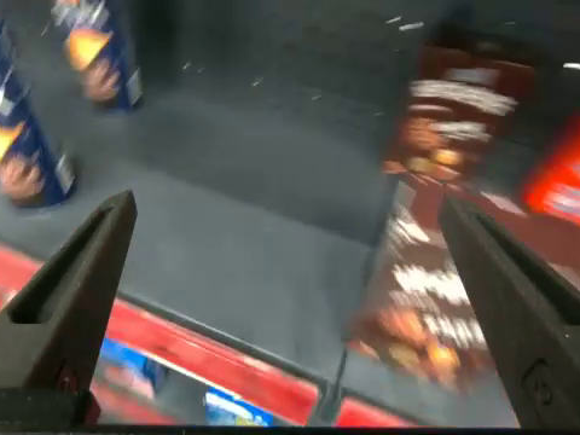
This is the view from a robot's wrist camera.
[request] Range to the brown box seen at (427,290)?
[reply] 23.0 cm.
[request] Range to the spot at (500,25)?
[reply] 35.2 cm.
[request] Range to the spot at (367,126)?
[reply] 46.0 cm.
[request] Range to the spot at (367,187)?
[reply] 41.1 cm.
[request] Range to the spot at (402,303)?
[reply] 24.1 cm.
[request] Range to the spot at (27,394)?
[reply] 5.9 cm.
